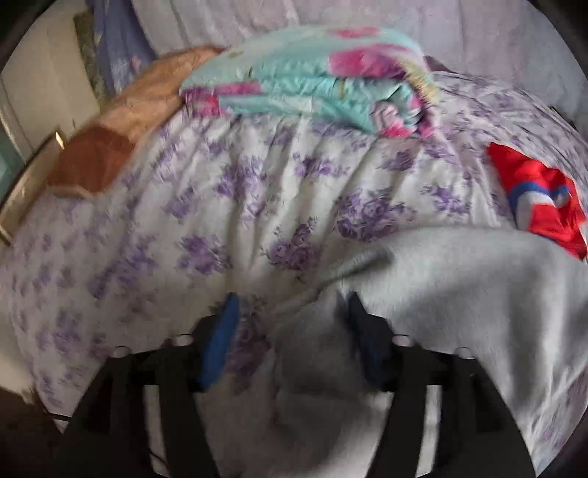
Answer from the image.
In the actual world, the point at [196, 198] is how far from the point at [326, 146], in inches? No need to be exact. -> 6
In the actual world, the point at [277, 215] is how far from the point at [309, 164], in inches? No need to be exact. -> 3
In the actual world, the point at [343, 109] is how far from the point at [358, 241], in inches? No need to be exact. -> 8
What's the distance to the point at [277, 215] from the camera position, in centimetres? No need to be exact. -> 21
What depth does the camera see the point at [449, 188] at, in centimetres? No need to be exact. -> 20
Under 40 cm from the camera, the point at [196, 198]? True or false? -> true
